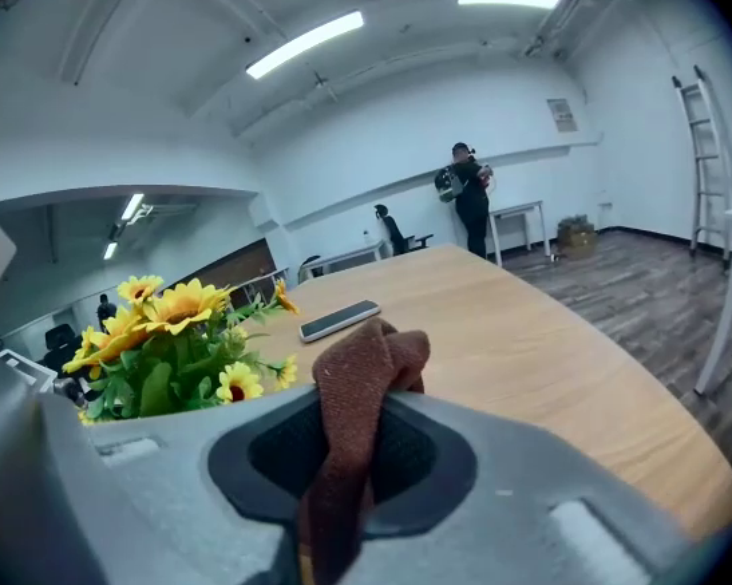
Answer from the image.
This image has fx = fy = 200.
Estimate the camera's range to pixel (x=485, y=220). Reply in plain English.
2.23 m or so.
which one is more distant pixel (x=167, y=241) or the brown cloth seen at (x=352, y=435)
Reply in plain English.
pixel (x=167, y=241)
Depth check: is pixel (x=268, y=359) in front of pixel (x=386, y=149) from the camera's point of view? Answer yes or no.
yes
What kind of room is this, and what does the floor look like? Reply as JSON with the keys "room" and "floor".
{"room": "office or workroom with white walls", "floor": "grey wood-look planks"}
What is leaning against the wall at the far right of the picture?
A ladder
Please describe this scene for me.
A gripper holds a piece of brown cloth near a wooden table, with a phone-like object and yellow artificial-looking flowers close by. Behind it is a white-walled room with long ceiling lights, a few desks and a black office chair. A person in dark clothes stands near the back wall, and a ladder leans at the right.
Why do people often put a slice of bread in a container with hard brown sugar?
The sugar takes up moisture from the bread and becomes soft again.
